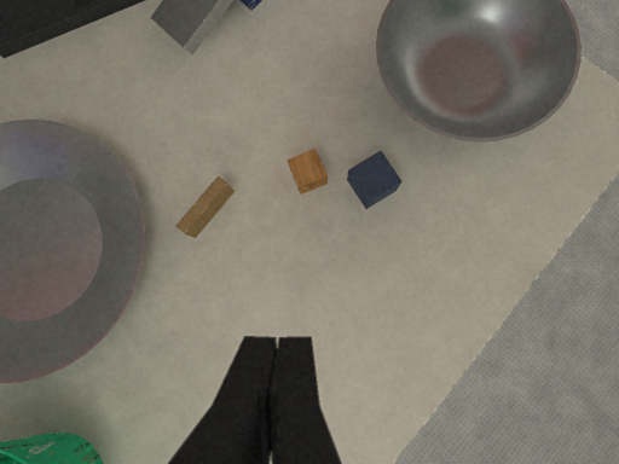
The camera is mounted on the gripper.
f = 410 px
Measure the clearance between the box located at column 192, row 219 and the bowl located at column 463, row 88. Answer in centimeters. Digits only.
14.4
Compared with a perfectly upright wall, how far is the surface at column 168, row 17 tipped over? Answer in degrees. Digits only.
75
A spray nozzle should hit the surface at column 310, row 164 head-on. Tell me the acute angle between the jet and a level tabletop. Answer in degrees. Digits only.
90
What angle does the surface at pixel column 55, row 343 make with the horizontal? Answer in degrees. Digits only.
27
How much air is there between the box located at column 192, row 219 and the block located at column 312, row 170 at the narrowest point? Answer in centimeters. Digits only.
5.1
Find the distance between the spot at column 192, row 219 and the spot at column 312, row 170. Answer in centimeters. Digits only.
10.2
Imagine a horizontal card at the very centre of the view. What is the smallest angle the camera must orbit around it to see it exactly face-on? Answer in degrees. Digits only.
9
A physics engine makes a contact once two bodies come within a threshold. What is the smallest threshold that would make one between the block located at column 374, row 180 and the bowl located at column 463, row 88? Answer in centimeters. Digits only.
3.2
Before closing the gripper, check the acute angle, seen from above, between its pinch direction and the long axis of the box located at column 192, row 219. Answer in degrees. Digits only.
51
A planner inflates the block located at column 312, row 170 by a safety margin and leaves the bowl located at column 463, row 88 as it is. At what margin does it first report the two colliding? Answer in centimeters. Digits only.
7.0
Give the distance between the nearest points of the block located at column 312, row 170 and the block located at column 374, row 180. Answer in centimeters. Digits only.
1.7
